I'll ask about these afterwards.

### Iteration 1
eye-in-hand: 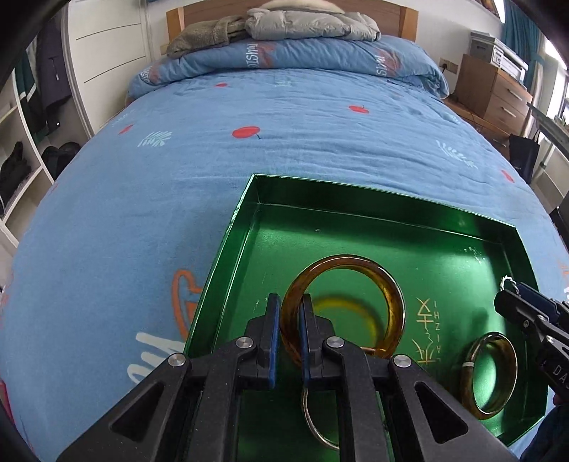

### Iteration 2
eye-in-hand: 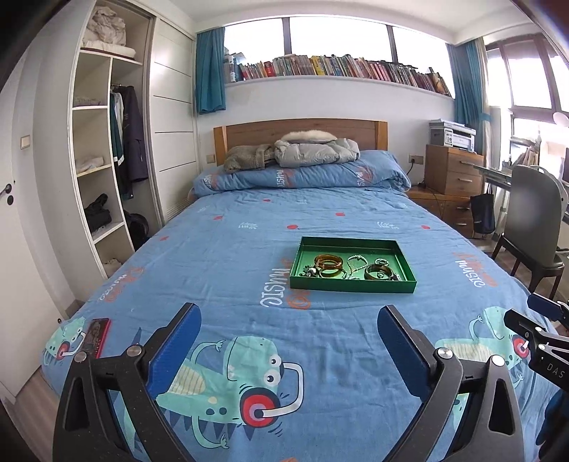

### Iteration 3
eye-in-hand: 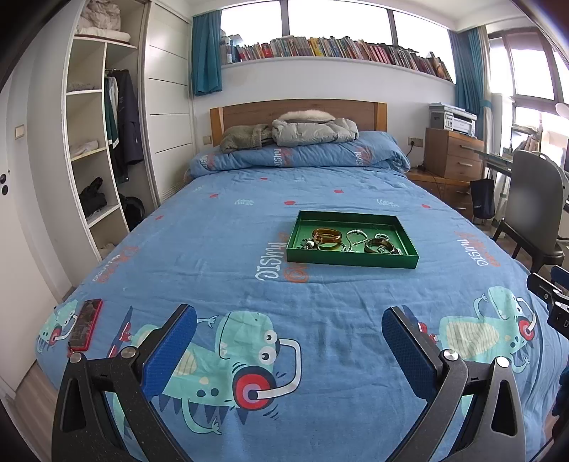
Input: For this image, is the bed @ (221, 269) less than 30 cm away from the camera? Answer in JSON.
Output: {"result": false}
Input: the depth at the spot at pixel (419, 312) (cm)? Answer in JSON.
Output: {"result_cm": 32.9}
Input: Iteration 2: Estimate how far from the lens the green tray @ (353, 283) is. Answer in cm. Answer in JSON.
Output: {"result_cm": 46.7}
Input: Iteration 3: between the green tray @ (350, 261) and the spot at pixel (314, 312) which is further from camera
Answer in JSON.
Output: {"result": "green tray @ (350, 261)"}
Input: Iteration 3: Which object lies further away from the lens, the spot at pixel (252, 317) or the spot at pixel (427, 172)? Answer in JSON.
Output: {"result": "spot at pixel (427, 172)"}
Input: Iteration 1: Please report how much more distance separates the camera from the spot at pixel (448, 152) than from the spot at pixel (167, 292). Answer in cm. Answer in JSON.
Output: {"result_cm": 15.7}
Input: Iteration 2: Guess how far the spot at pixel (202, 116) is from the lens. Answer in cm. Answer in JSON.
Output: {"result_cm": 173.1}
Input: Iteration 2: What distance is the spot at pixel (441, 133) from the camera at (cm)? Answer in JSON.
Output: {"result_cm": 143.3}
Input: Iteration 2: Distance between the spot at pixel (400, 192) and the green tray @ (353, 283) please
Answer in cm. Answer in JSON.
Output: {"result_cm": 122.9}
